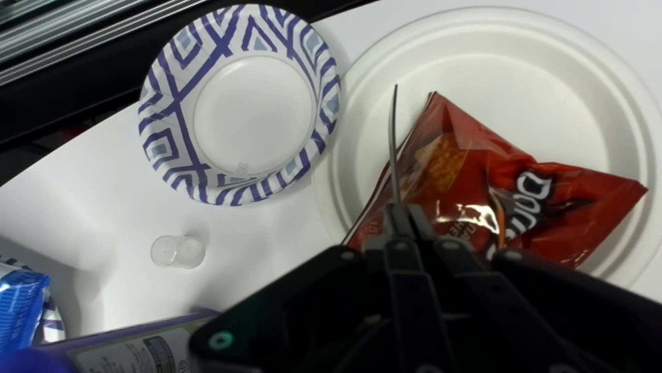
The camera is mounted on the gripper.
Is point (132, 35) in excess of 6.8 inches from the lens? Answer yes or no. Yes
From the camera's point of view, which is nearer: the plate located at (548, 93) or the bag located at (473, 189)? Answer in a sentence. Between the bag located at (473, 189) and the plate located at (548, 93), the nearer to the camera turns out to be the bag.
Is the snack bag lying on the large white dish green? No, it's red.
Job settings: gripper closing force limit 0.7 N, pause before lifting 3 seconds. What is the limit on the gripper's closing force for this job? The gripper's closing force is limited to 0.7 N.
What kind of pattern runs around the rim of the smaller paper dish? The rim has a geometric pattern of purple lines and diamond-like shapes with grey-blue patches.
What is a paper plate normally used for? Serving and holding food.
What's the range from the camera to point (496, 200)? No need to be exact. Answer in a sentence. The camera sees point (496, 200) at a depth of 8 inches.
What depth does the camera see point (284, 186) at? No need to be exact. Answer in a sentence. From where the picture was taken, point (284, 186) is about 10 inches away.
